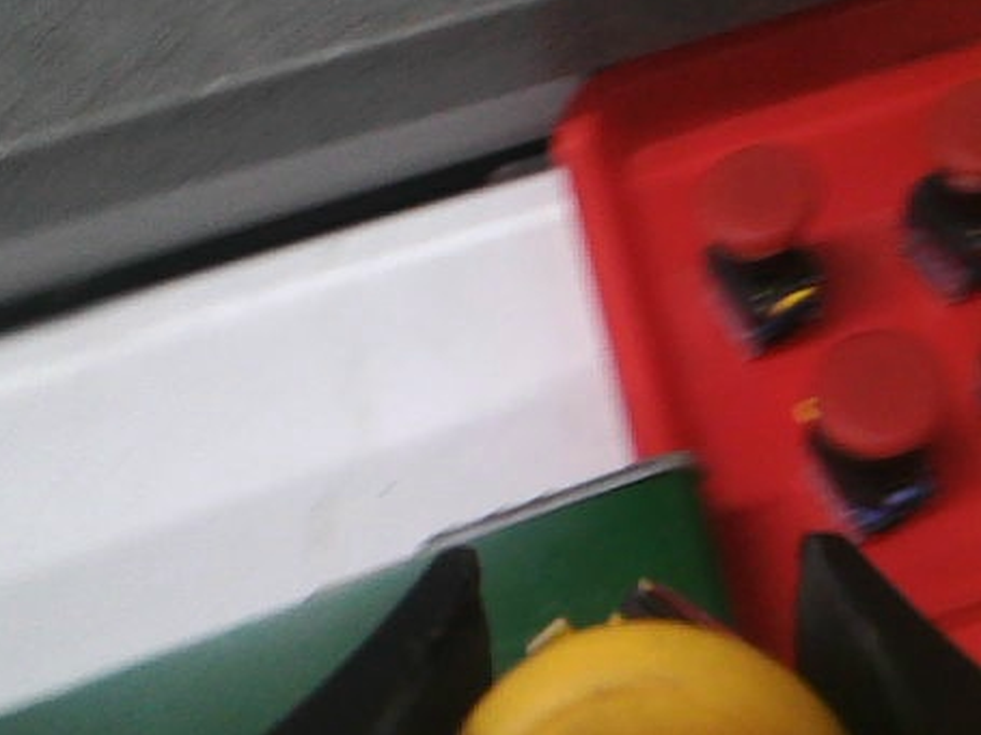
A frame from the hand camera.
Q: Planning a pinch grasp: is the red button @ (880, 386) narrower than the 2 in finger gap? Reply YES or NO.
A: YES
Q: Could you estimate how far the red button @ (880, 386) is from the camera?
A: About 11.6 in
